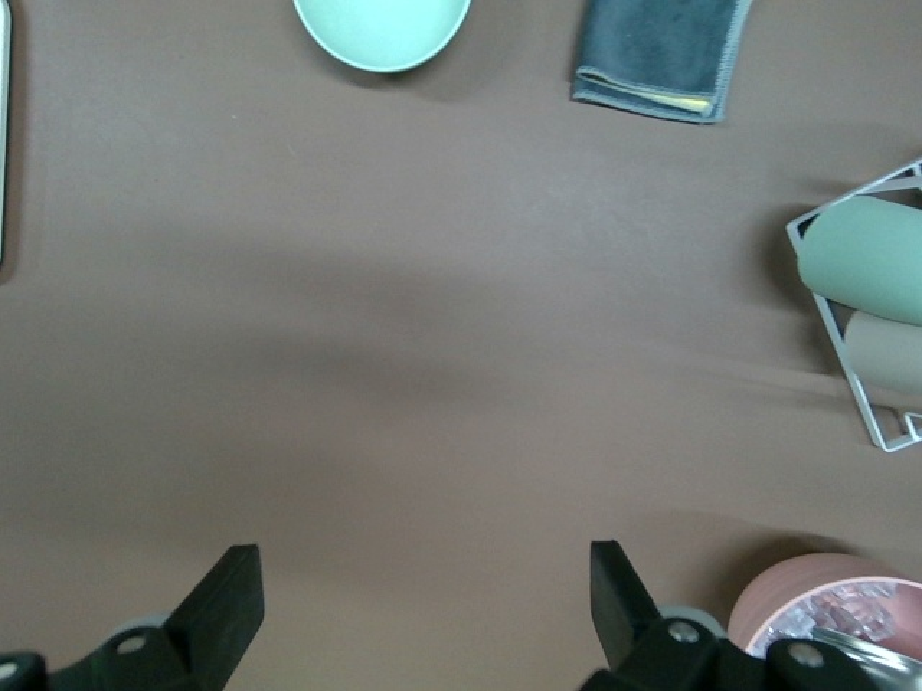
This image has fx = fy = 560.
To point right at the green bowl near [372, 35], I need to shift 6.1 cm to the left and 27.8 cm up.
Looking down the gripper's axis, the fingertips are behind the green bowl by 31.8 cm.
